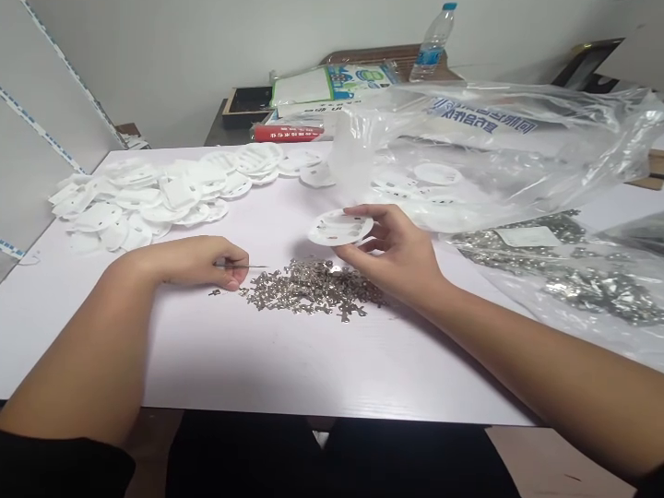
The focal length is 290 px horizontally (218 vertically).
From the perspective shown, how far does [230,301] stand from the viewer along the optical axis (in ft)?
1.06

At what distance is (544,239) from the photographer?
45.6cm

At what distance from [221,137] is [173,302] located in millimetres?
776

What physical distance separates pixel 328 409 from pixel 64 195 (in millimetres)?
520

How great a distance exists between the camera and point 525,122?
0.52 meters

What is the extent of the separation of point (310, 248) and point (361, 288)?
0.10 meters

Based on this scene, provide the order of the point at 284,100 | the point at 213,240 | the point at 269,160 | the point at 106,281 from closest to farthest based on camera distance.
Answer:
the point at 106,281 → the point at 213,240 → the point at 269,160 → the point at 284,100

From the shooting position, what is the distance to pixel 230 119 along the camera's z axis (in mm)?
863

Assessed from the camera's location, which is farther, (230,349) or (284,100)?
(284,100)

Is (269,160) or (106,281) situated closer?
(106,281)

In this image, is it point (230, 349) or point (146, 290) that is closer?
point (146, 290)

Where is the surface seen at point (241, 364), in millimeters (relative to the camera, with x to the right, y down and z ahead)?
(-89, 151, 276)

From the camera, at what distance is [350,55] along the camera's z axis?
1.05 meters

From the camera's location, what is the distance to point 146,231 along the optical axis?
357mm

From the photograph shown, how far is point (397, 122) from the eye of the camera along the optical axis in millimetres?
475

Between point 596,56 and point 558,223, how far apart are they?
3.766 ft

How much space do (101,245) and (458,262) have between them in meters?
0.48

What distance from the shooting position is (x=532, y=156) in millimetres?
480

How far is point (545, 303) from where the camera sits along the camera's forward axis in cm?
38.3

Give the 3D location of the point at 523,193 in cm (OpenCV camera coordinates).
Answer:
(25.0, -10.2, 48.1)

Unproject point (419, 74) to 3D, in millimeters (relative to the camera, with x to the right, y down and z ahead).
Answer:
(254, -721, 983)

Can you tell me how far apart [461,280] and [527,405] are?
160 millimetres

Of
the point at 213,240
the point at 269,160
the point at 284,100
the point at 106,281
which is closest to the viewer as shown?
the point at 106,281
